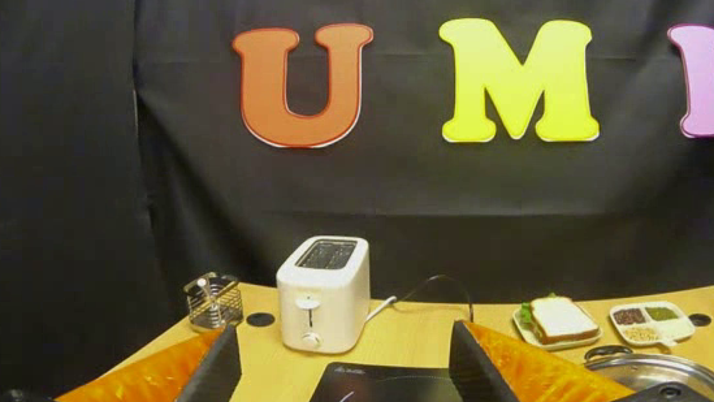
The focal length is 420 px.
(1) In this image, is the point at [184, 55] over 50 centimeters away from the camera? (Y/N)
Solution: Y
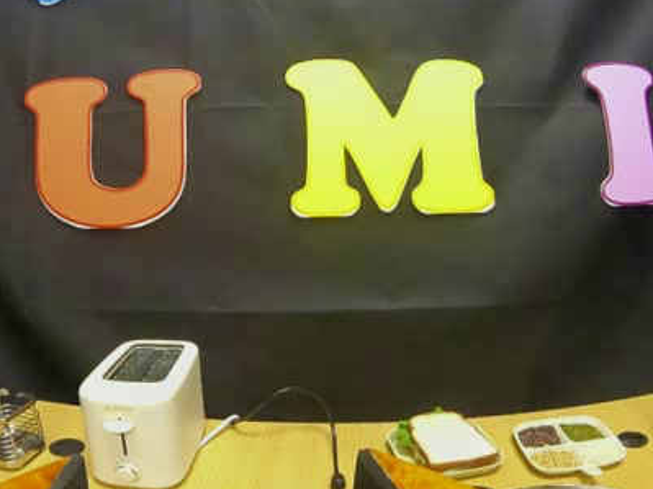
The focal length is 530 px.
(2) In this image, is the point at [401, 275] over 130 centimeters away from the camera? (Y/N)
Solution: N
